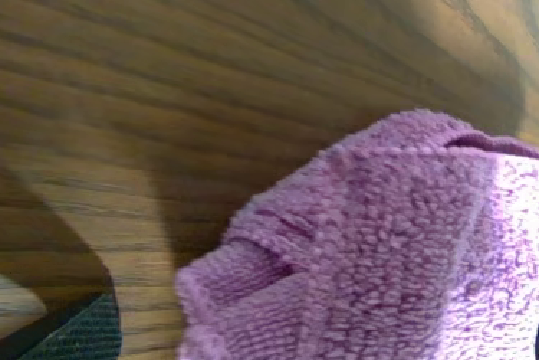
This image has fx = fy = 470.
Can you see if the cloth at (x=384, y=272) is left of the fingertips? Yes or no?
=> no
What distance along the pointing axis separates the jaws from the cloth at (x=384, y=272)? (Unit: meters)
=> 0.006
